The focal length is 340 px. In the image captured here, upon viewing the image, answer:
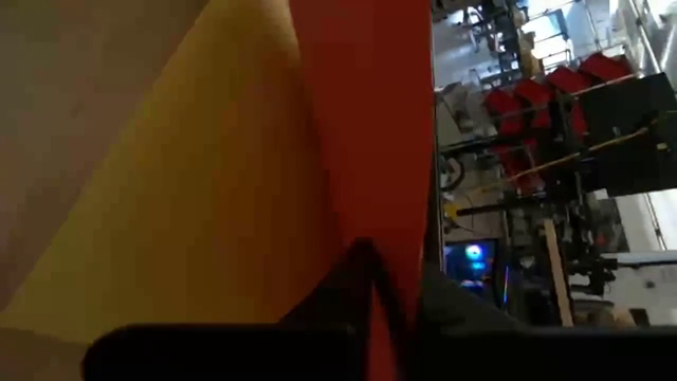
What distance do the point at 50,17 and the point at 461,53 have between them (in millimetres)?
3829

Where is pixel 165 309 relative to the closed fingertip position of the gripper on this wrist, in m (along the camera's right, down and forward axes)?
(-0.087, 0.032, 0.039)

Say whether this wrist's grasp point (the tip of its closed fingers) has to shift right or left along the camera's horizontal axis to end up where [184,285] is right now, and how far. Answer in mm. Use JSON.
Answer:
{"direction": "left", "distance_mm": 82}

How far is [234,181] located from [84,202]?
7.2cm

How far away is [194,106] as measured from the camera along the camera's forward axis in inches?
6.89

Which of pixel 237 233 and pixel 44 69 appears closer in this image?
pixel 44 69

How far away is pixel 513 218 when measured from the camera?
2.352 metres

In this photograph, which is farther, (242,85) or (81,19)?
(242,85)

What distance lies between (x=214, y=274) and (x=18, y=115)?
9.8 cm

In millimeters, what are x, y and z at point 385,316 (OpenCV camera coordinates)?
(12, 34, 94)

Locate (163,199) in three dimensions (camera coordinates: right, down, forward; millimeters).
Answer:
(-80, 3, 155)

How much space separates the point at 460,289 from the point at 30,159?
142 mm

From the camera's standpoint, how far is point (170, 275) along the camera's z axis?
0.500 feet

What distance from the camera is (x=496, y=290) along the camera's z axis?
71.64 inches

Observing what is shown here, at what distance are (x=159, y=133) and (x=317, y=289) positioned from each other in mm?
126

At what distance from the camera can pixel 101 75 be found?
0.459ft

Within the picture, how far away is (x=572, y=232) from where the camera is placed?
2137 mm

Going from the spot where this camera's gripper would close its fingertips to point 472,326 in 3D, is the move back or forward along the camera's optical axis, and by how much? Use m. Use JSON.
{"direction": "back", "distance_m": 0.053}

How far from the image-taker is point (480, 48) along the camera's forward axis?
11.471 feet

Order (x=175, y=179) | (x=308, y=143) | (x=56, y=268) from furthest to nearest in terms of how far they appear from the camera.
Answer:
(x=308, y=143)
(x=175, y=179)
(x=56, y=268)

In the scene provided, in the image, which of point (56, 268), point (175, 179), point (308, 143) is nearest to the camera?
point (56, 268)

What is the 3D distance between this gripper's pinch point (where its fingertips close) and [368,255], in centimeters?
1.9

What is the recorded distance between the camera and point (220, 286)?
172 mm

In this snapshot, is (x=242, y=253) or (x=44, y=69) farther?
(x=242, y=253)

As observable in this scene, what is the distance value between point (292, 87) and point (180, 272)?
14.6cm

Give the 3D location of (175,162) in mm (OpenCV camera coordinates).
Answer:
(-78, -14, 162)

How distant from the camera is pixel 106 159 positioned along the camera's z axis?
137mm
